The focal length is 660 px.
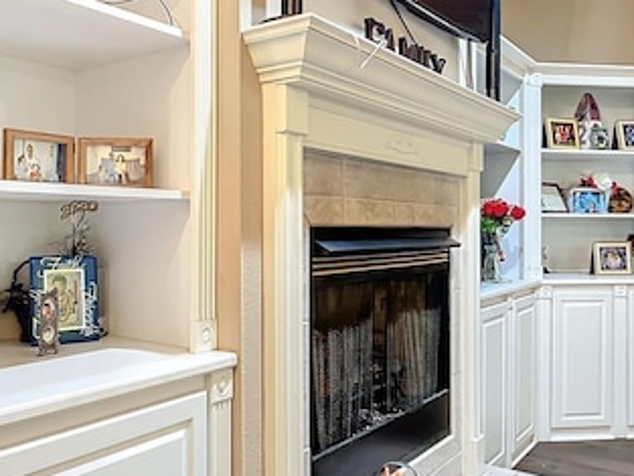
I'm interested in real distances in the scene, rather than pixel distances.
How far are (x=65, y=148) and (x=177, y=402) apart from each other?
61 centimetres

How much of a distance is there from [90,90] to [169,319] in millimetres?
644

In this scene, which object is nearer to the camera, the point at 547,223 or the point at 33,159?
the point at 33,159

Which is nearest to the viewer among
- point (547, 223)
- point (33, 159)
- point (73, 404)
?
point (73, 404)

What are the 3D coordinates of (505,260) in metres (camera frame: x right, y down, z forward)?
(1.07, 0.12, 3.98)

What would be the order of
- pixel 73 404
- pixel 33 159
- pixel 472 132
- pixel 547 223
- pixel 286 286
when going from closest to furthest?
pixel 73 404 → pixel 33 159 → pixel 286 286 → pixel 472 132 → pixel 547 223

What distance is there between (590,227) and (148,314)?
372 centimetres

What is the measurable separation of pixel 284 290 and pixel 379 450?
0.87 m

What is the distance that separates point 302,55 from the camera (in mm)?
1449

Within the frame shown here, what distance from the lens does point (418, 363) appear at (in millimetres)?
2518

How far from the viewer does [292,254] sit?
1599mm

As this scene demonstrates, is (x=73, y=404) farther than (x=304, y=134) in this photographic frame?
No

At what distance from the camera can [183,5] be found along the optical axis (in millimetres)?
1476

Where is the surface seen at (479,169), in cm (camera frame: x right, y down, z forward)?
(65, -29, 277)

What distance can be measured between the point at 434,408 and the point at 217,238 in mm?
1393

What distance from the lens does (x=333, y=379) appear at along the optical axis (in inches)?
79.1

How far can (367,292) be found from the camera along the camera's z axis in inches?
86.3

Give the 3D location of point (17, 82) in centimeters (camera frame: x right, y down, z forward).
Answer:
(-74, -39, 152)

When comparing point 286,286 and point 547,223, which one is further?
point 547,223

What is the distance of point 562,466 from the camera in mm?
3636

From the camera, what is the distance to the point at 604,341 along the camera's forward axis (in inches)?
163

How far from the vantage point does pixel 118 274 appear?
1.62 m

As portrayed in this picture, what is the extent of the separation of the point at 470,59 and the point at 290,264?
5.82 feet
